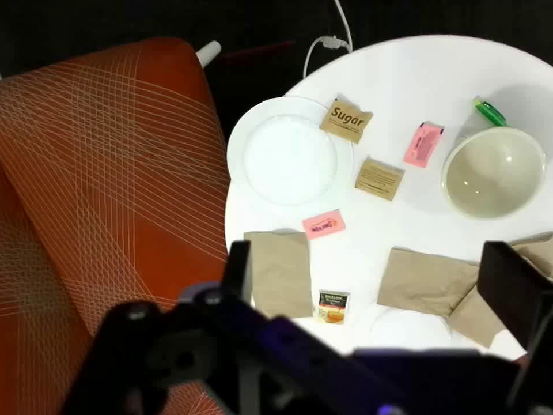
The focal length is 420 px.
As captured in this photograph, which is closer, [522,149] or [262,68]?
[522,149]

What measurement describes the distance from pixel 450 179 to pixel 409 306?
0.782 feet

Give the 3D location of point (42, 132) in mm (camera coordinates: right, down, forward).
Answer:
(-492, -157, 904)

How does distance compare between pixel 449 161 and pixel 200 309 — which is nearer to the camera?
pixel 200 309

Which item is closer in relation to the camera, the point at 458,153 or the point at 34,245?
the point at 458,153

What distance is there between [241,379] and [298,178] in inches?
21.17

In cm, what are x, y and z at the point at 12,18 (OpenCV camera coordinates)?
(-76.4, -55.0, 124.9)

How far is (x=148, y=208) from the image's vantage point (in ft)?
3.11

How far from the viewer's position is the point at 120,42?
125.5 cm

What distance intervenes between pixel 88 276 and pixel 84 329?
0.510ft

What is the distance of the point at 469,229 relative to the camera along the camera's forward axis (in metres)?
0.65

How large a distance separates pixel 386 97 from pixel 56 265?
875 mm

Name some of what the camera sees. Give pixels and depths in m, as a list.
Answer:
- green pen (491,112): 0.567 m
- white bowl (494,173): 0.605 m
- pink packet (423,144): 0.600 m

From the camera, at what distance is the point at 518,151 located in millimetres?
570

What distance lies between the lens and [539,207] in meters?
0.63

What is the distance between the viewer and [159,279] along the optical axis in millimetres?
1019

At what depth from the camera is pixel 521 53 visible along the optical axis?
1.781 feet

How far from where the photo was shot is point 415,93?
57.0 centimetres
